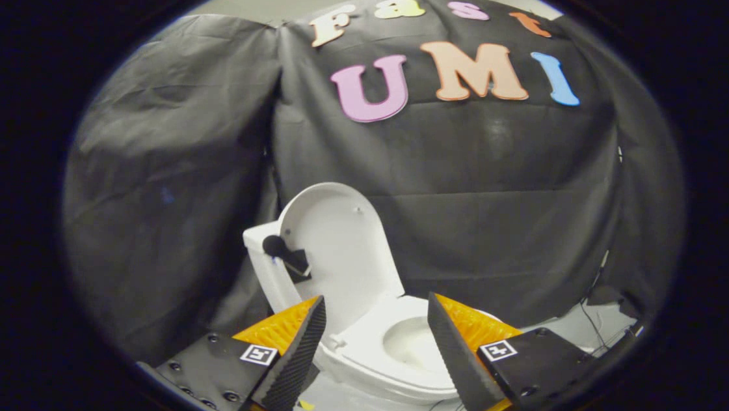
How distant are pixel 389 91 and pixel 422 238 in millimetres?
619

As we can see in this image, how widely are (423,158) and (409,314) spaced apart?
1.825ft

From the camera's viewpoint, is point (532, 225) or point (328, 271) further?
point (532, 225)

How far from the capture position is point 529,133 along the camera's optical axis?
0.525 metres

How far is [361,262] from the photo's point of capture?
557 millimetres

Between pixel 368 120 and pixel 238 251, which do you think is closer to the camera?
pixel 238 251

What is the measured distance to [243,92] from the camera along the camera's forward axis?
630mm

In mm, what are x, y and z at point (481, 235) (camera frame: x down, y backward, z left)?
(117, -664, -411)

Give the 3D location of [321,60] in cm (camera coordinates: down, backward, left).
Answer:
(-72.3, -70.7, 20.1)

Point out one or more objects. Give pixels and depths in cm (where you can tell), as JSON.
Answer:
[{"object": "white toilet", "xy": [381, 358]}, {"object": "toilet lid", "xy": [339, 247], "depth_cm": 50.5}, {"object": "small dark knob", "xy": [283, 251], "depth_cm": 35.8}]

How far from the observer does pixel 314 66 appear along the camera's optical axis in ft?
2.384

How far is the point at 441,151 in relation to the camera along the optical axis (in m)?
0.661

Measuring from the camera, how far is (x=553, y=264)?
1.838 feet

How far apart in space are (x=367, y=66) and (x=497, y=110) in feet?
1.653

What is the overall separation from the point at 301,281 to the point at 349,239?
185 millimetres

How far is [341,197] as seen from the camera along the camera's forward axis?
54.3 cm

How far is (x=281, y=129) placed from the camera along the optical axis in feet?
2.697
